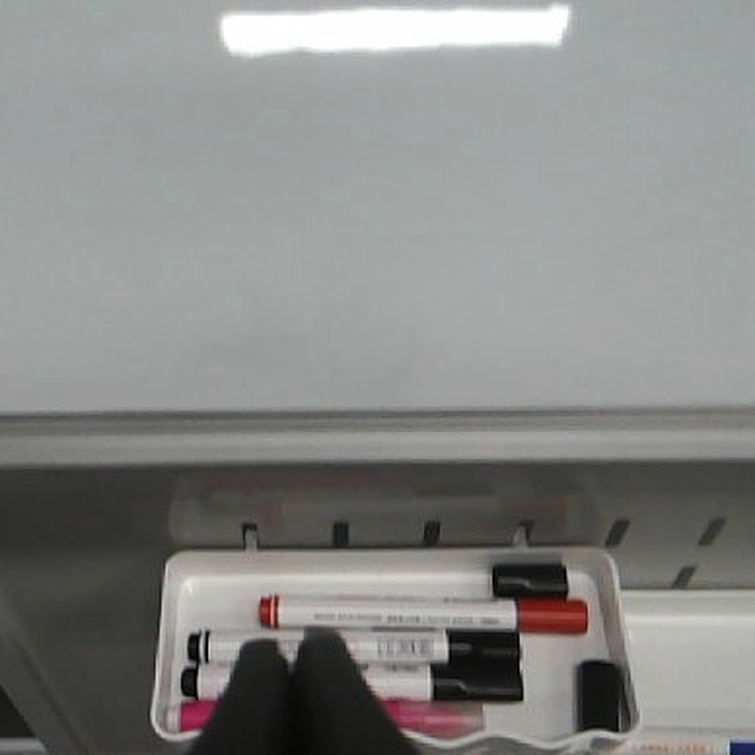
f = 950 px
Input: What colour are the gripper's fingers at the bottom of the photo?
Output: The gripper's fingers are black.
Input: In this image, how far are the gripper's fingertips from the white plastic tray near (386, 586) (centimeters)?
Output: 31.0 centimeters.
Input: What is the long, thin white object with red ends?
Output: It is a marker pen.
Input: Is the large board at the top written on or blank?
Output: It looks blank.
